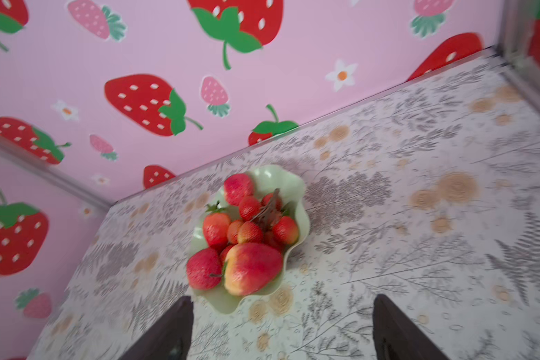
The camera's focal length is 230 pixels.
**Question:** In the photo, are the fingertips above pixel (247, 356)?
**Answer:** yes

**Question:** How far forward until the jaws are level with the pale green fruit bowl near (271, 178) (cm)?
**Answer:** around 31.7 centimetres

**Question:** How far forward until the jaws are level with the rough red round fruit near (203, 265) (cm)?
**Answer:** around 18.1 centimetres

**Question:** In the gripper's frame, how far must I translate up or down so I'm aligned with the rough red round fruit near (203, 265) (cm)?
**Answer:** down: 16.5 centimetres

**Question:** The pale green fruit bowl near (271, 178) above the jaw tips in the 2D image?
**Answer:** yes

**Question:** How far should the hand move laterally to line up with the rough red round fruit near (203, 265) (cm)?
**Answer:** left: 11.1 centimetres

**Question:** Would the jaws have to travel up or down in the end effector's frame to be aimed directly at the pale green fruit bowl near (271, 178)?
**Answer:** down

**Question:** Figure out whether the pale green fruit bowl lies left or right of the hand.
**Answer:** left

